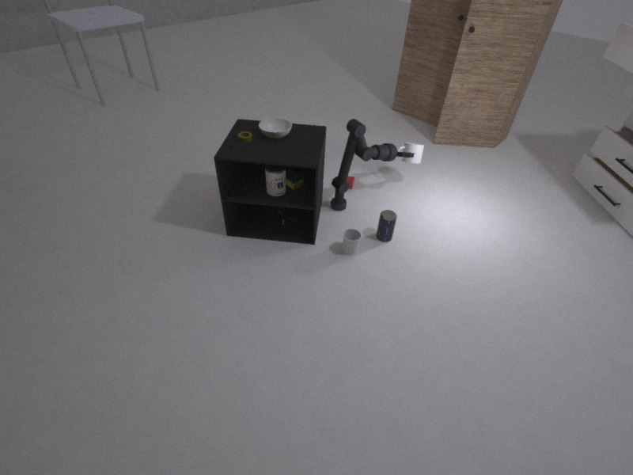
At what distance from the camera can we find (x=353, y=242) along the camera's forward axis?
1.401 meters

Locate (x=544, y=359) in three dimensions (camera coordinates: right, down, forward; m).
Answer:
(0.707, 0.376, 1.151)

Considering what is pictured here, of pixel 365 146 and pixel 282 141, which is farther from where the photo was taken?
pixel 365 146

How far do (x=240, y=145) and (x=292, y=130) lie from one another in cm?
22.4

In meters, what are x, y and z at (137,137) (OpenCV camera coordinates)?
(-1.015, -0.567, 2.103)

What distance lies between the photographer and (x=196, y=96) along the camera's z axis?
101.11 inches

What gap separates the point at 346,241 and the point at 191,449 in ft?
2.697

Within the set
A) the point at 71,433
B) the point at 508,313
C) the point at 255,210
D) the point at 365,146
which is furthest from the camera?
the point at 255,210

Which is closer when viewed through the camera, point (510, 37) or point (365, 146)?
point (365, 146)

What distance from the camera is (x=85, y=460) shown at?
0.900 meters

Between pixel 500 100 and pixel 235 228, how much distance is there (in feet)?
5.086

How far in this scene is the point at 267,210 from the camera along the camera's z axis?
1640 mm

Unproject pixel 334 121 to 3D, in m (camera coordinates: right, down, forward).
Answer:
(0.113, -0.733, 2.350)

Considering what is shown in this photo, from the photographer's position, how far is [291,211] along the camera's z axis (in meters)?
1.593

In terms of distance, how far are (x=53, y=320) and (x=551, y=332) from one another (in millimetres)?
1620

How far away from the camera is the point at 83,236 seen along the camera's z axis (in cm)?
148.4

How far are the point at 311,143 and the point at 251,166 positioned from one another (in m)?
0.328

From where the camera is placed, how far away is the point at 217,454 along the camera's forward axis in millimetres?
920

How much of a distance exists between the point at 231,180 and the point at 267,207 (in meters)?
0.233

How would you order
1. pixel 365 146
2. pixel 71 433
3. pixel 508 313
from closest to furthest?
pixel 71 433, pixel 508 313, pixel 365 146

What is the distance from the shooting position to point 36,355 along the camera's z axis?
3.605ft

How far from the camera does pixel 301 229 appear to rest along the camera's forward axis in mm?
1553

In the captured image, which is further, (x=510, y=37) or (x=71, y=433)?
(x=510, y=37)
